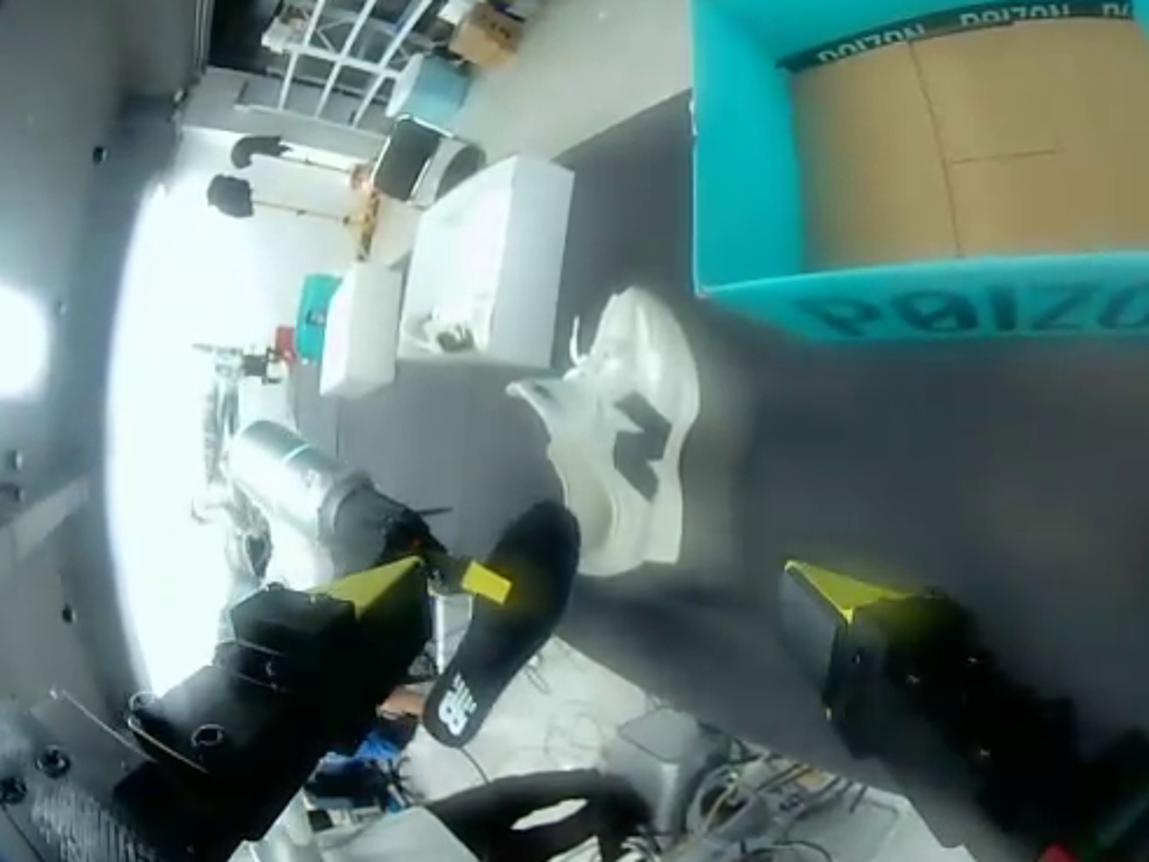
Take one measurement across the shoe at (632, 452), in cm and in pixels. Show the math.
Actual span ~ 22.5 cm
Opposite edges: (590, 348), (675, 558)
Apparent span = sqrt((675 - 590)**2 + (558 - 348)**2) = 227 px
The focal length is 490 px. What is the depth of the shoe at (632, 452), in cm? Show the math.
Distance from the camera = focal length * actual span / apparent span = 490 * 22.5 / 227 = 48.6 cm
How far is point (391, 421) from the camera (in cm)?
118.3
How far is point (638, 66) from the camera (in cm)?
179.7
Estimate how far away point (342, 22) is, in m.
2.73
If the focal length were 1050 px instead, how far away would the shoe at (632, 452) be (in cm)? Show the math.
Distance from the camera = focal length * actual span / apparent span = 1050 * 22.5 / 227 = 104.1 cm
